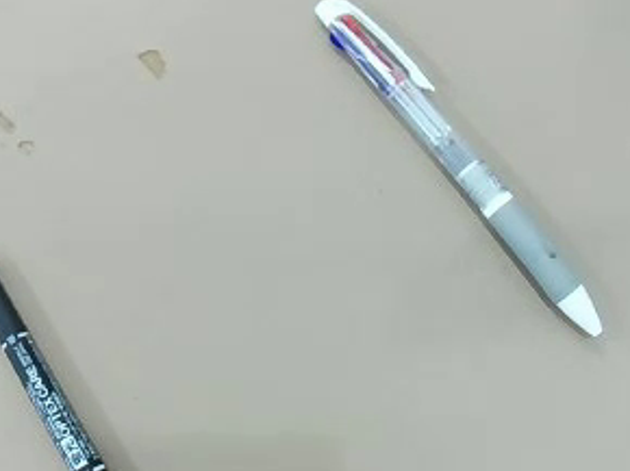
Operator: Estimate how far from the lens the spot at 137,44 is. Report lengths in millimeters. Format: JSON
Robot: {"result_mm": 272}
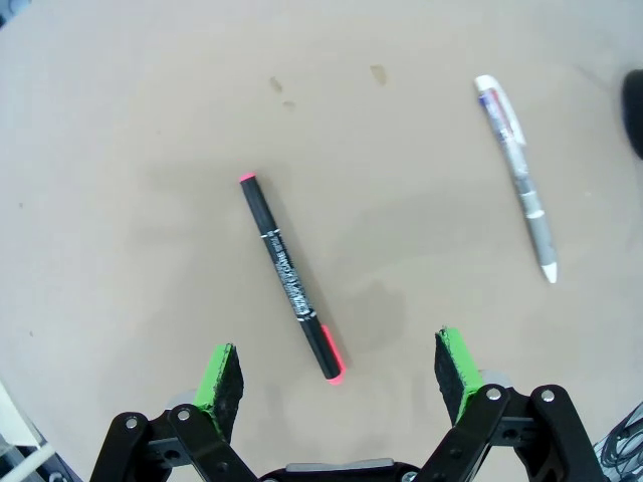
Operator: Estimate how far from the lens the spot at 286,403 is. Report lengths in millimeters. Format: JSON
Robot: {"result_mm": 220}
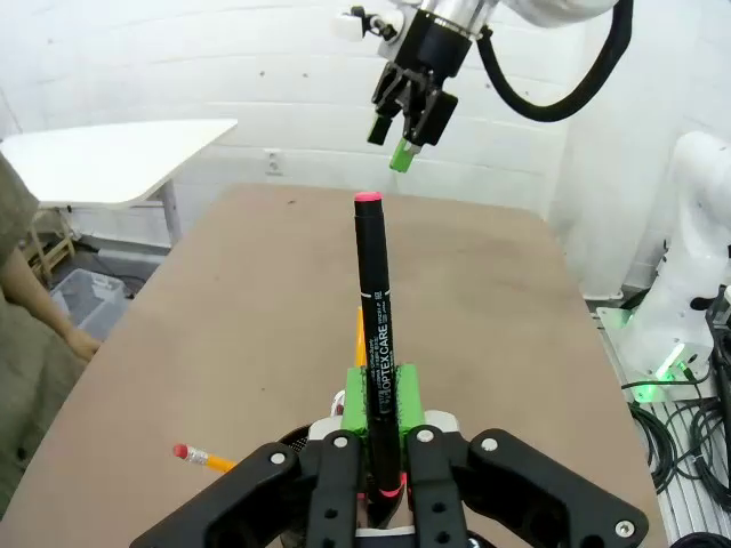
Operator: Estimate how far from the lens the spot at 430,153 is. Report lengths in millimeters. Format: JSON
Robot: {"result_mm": 1551}
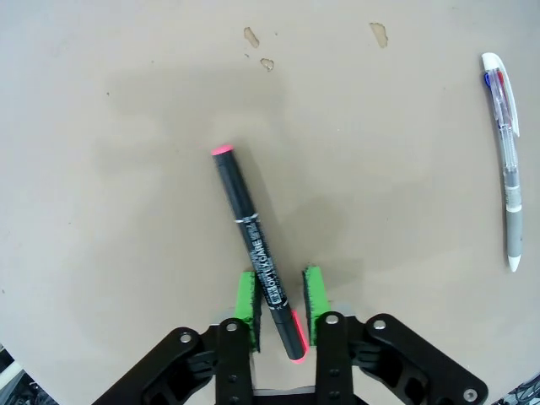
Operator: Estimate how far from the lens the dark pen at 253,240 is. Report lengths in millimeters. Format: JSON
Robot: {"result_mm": 141}
